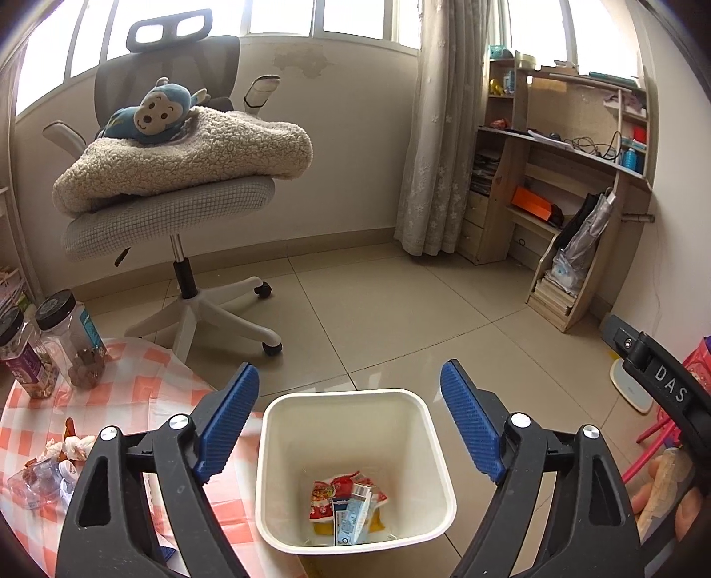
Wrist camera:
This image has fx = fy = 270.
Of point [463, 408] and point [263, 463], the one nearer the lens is point [463, 408].
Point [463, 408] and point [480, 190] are 136.1 cm apart.
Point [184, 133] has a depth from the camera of 42.6 cm.
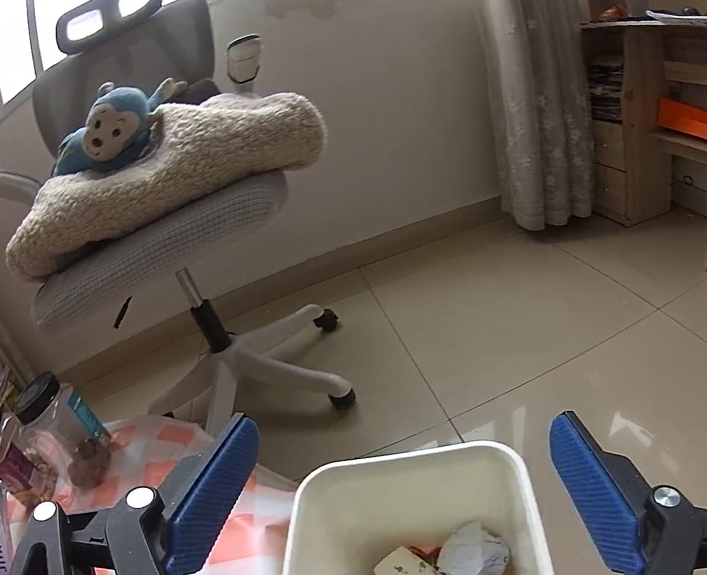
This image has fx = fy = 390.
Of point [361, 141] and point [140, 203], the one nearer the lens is point [140, 203].
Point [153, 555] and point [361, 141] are 125.9 cm apart.
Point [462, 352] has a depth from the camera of 83.6 cm.
